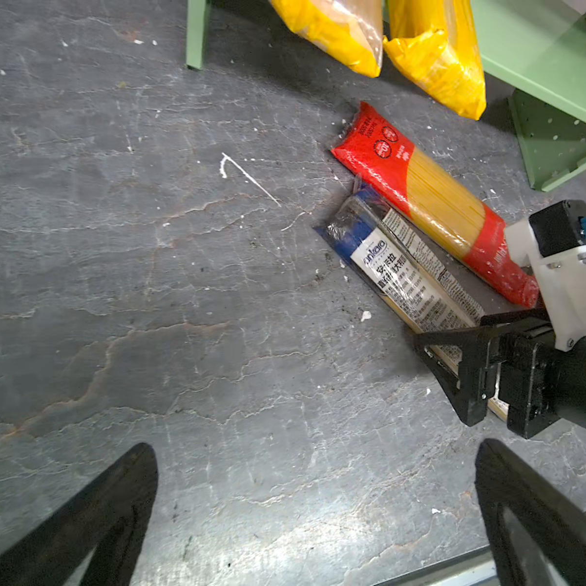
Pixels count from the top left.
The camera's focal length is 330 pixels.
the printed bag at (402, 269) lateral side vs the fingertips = right
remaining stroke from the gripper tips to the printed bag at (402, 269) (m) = 0.219
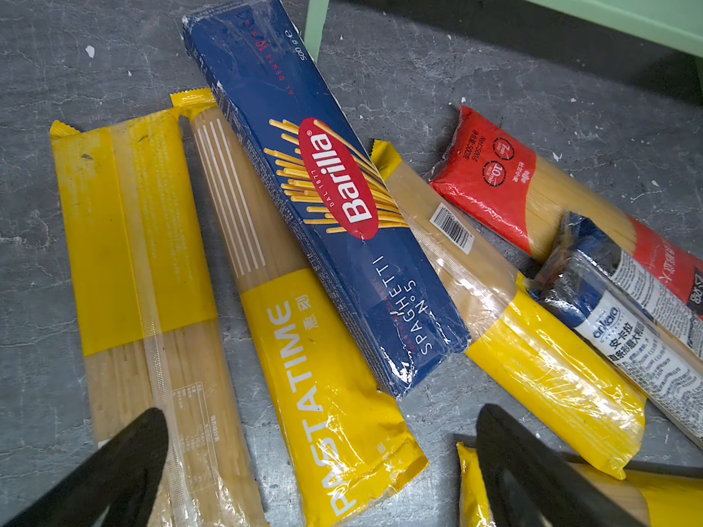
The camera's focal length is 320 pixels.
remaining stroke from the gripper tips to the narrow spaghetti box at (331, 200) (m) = 0.134
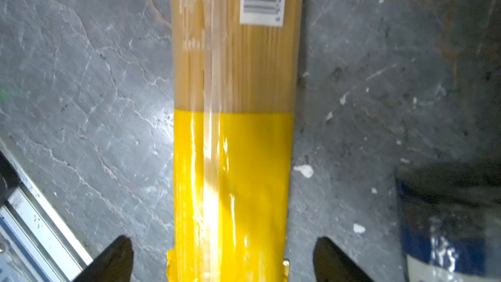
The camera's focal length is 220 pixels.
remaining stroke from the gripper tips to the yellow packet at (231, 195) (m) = 0.044
